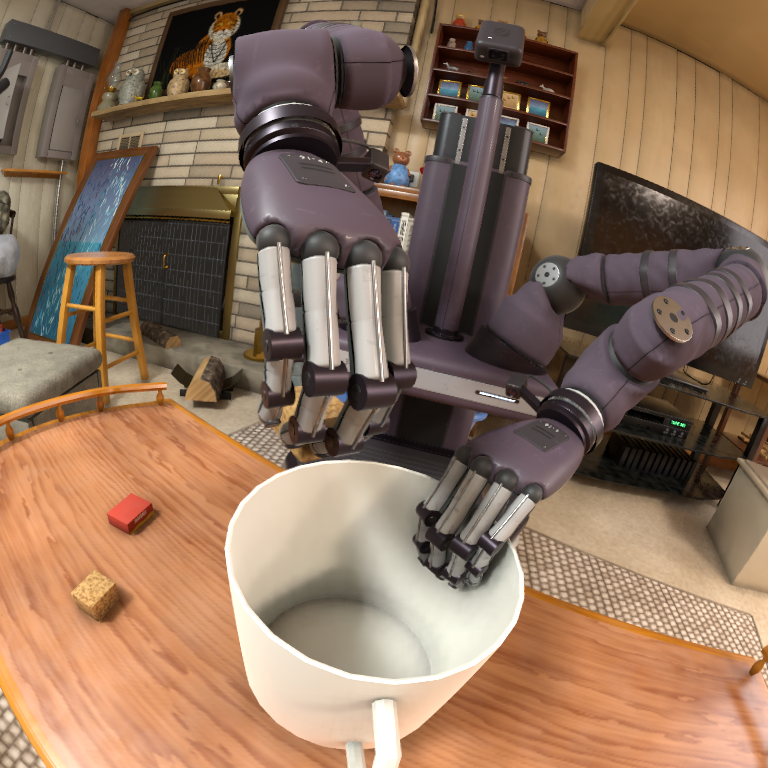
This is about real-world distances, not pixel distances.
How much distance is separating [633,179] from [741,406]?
1086 mm

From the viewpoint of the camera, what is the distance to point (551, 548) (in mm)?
1095

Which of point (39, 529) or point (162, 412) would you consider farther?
point (162, 412)

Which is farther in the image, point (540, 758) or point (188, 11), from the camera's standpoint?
point (188, 11)

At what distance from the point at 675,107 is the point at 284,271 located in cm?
248.1

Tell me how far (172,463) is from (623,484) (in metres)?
1.600

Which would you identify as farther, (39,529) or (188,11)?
(188,11)

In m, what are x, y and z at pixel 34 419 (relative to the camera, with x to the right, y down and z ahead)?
(-0.919, 0.093, 0.752)

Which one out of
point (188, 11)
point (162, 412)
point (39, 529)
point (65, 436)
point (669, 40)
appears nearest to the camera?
point (39, 529)

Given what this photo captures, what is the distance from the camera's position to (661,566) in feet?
3.380

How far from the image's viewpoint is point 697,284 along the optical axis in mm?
300

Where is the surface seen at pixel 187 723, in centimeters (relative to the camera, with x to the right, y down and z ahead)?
(-17.1, 29.5, 22.3)

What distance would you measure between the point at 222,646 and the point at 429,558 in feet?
0.777

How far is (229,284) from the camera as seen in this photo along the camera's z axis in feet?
6.586

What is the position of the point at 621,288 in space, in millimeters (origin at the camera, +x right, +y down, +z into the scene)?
(397, -160, 567)

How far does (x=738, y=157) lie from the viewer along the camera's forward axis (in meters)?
1.334

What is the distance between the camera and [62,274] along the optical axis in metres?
1.748

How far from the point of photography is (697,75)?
1.230 m

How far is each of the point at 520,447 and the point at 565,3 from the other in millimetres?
2473

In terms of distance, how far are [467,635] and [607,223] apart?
1521 mm

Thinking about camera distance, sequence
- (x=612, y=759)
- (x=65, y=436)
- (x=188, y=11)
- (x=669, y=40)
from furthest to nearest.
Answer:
(x=188, y=11) → (x=669, y=40) → (x=65, y=436) → (x=612, y=759)

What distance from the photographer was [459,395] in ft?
2.218

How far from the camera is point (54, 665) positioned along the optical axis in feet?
0.703
